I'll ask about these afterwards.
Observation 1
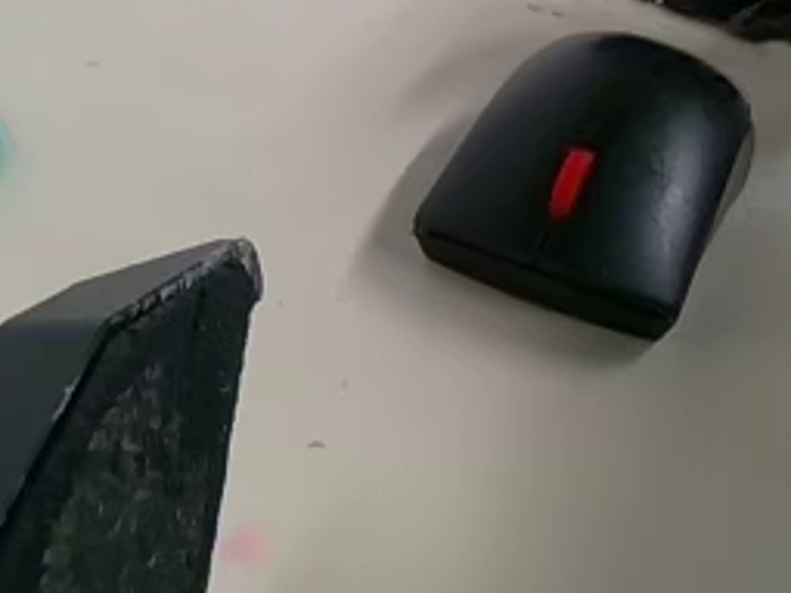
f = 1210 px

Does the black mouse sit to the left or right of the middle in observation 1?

Right.

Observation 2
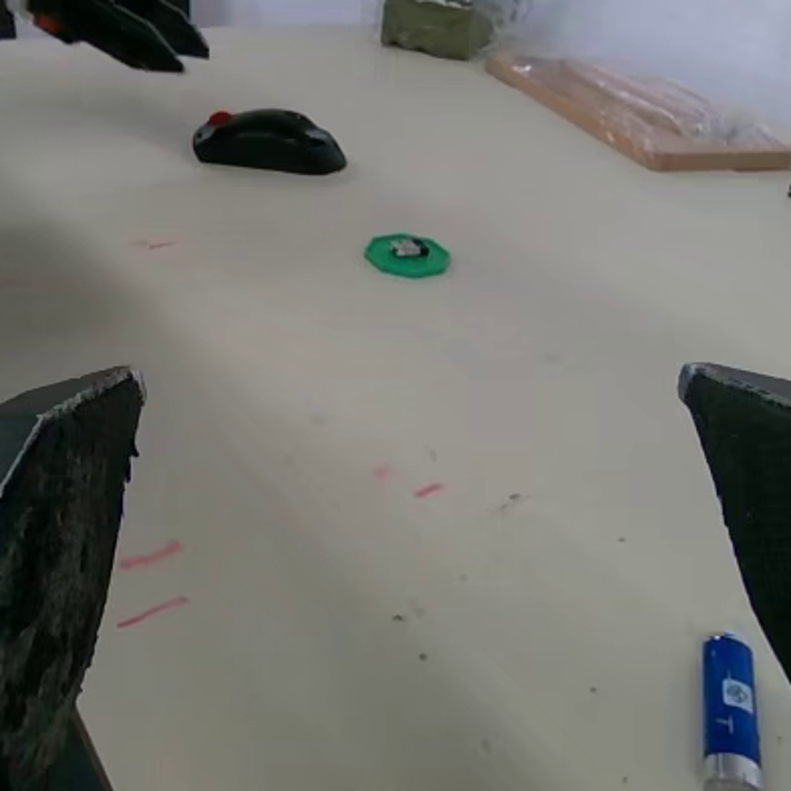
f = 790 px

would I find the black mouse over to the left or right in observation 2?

Left.

